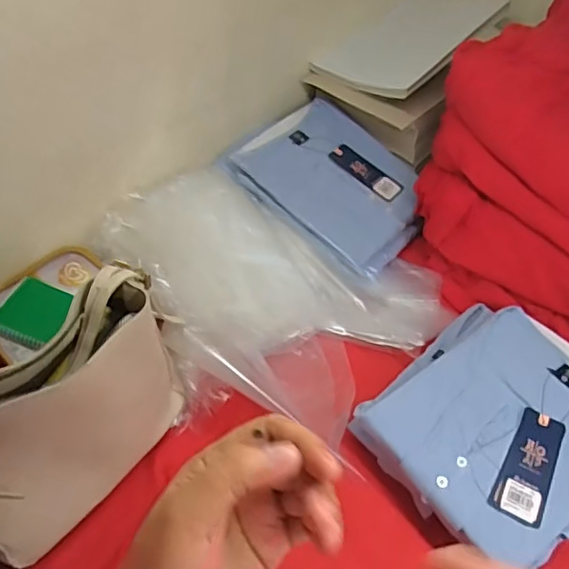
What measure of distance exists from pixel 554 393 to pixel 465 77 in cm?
39.0

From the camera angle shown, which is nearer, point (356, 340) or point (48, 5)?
point (48, 5)

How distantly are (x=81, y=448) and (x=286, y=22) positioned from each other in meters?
0.66

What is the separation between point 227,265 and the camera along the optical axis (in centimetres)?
78.2

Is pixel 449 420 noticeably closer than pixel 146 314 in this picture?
No

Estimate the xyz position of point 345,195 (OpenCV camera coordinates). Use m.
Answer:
(0.093, -0.135, 0.896)

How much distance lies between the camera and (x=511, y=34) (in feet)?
2.29

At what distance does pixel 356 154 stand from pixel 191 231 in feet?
0.97

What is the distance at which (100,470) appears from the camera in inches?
22.55

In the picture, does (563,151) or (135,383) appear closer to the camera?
(135,383)

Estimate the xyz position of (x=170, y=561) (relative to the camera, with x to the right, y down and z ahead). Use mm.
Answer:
(-52, 126, 268)

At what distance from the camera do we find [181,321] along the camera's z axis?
682 mm

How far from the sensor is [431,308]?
78.7 centimetres

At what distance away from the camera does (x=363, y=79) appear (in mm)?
1005

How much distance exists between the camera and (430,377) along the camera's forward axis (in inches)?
26.46

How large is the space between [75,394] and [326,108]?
643 millimetres

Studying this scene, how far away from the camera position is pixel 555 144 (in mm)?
690

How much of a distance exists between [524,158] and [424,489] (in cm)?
40.9

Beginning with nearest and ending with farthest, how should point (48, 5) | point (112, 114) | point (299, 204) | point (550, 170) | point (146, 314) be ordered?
point (146, 314) → point (48, 5) → point (550, 170) → point (112, 114) → point (299, 204)

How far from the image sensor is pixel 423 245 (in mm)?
877

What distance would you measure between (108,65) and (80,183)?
162 mm

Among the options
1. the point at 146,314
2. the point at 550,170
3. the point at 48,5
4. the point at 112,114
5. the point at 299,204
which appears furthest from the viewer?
the point at 299,204

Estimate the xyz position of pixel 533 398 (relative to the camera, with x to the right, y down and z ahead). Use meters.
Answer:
(0.275, 0.127, 0.650)
